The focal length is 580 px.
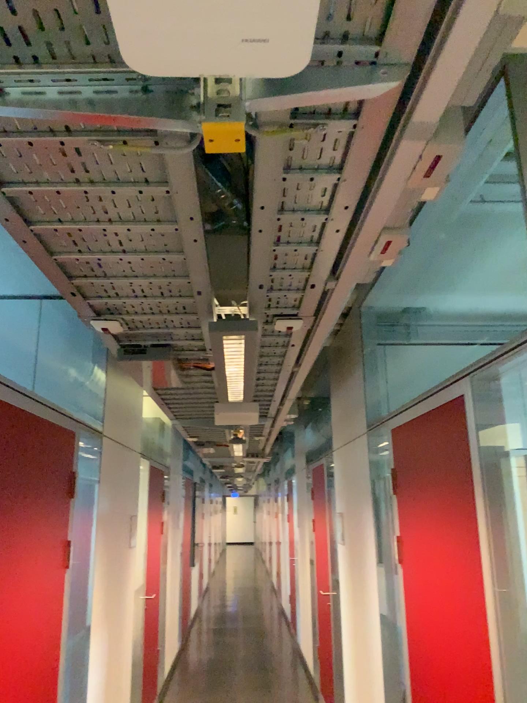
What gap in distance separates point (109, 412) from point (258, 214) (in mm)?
2476

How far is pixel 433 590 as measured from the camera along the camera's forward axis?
219 cm

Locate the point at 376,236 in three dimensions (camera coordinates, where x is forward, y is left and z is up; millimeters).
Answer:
(1279, -249, 236)

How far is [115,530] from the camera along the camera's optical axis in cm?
343

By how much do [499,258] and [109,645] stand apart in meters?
3.25

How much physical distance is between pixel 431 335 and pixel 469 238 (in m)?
0.96

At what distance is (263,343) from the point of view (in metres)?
2.20

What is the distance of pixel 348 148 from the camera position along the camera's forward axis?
0.99 meters

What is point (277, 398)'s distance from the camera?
315 cm

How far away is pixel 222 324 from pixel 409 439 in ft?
3.86

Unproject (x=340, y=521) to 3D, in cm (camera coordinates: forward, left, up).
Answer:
(404, -54, -123)

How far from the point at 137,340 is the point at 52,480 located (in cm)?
73

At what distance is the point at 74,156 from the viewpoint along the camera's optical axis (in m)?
0.99

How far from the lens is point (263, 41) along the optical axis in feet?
2.10

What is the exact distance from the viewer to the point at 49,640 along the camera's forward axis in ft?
7.53

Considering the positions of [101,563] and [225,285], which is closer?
[101,563]

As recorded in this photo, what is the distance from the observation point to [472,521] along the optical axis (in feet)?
6.00

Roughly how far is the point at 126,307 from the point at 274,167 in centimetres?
82

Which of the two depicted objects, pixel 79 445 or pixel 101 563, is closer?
pixel 79 445

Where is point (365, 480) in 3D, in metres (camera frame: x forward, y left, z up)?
(3.52, -0.62, -0.82)

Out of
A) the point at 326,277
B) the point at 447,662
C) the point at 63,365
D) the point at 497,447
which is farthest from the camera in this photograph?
the point at 63,365

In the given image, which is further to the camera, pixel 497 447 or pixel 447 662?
pixel 447 662

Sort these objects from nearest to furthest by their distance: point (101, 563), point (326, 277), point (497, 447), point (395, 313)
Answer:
1. point (326, 277)
2. point (497, 447)
3. point (101, 563)
4. point (395, 313)
